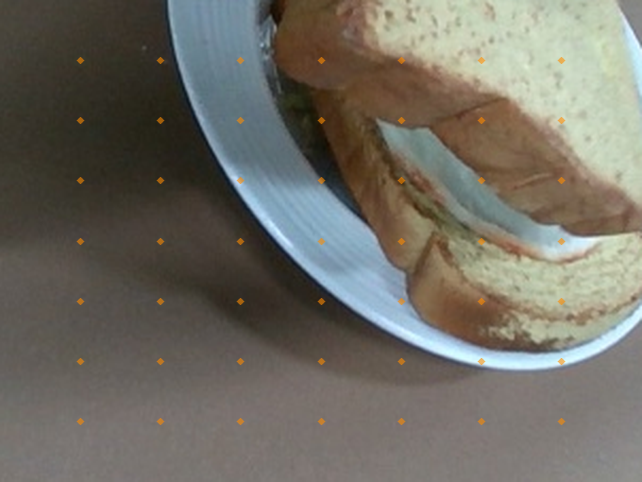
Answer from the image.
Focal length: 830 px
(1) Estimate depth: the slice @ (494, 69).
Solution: 6.2 in
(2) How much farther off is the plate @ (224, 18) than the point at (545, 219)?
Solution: 2.0 in
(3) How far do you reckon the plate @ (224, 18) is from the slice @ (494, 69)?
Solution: 4.2 in
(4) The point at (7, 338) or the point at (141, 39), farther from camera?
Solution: the point at (141, 39)
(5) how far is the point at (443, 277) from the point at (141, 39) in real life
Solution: 4.8 in
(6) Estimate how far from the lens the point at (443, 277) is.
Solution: 8.6 in
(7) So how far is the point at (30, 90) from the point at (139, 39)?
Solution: 1.6 in
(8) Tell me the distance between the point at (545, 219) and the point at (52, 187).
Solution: 5.2 in
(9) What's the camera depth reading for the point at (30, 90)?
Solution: 9.2 in
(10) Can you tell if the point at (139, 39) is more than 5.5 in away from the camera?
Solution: yes
